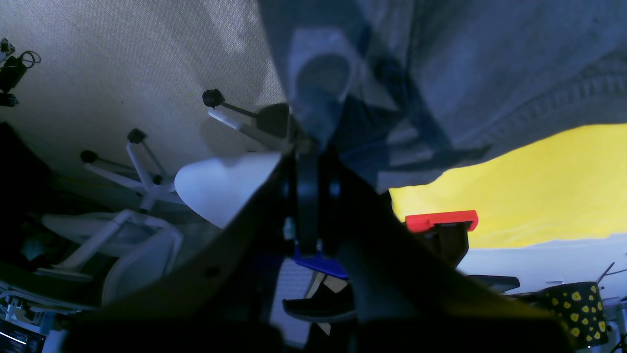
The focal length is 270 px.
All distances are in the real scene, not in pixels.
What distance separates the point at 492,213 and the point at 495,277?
0.658 feet

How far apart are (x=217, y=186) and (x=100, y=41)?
63.5 centimetres

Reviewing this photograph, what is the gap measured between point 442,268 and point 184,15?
3.065ft

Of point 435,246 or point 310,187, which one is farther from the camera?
point 435,246

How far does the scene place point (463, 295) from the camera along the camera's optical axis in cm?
5.4

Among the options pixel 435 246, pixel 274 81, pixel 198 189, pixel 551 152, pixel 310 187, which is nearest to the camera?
pixel 310 187

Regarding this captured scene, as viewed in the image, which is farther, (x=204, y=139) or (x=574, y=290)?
(x=204, y=139)

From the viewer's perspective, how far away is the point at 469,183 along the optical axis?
188mm

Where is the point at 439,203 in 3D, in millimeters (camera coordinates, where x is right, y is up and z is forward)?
(99, -21, 213)

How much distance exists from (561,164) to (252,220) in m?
0.187

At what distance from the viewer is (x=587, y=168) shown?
158 millimetres

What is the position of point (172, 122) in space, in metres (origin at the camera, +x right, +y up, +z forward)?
(-0.586, 0.224, 1.111)

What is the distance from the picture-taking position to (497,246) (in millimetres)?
250

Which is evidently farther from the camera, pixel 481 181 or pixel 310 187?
pixel 481 181

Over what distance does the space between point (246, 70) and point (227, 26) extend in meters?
0.151

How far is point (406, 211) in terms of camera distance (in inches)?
8.94

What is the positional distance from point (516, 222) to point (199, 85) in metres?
1.003

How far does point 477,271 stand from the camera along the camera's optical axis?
340mm

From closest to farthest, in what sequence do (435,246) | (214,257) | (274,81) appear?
(214,257) → (435,246) → (274,81)

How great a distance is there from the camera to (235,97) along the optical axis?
99.9cm

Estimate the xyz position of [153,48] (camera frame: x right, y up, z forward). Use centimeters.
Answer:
(-50.6, 40.5, 84.3)

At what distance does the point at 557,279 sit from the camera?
353mm

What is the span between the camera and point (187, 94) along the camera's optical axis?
99.0 centimetres
